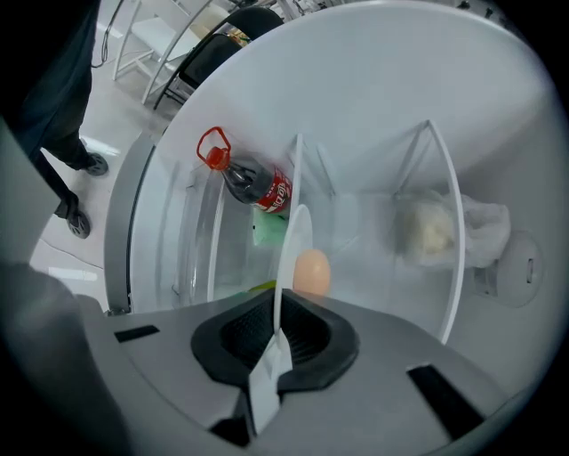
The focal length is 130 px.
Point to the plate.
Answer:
(292,249)

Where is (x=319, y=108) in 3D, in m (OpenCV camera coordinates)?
(0.048, -0.159, 0.146)

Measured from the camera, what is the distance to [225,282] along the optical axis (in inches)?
16.76

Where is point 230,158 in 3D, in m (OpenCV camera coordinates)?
(-0.093, -0.114, 0.210)

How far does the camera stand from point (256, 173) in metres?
0.24

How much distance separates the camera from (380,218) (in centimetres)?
36.2

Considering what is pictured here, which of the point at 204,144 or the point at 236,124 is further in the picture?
the point at 204,144

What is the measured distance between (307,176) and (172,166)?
1.147 ft

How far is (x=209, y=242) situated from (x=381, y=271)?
46.7 cm

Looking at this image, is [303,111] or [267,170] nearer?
[303,111]

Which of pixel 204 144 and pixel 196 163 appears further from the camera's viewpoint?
pixel 196 163

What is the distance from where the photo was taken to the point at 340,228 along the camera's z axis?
1.352 ft

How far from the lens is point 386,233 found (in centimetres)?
35.0

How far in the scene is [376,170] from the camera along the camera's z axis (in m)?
0.26

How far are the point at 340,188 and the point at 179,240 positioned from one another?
474 mm

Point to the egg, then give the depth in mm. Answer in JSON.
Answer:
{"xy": [309, 271], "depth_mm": 132}

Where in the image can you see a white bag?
[437, 227]

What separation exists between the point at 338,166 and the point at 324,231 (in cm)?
21.4

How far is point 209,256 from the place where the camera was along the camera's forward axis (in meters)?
0.25

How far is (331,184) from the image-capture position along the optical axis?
1.199ft
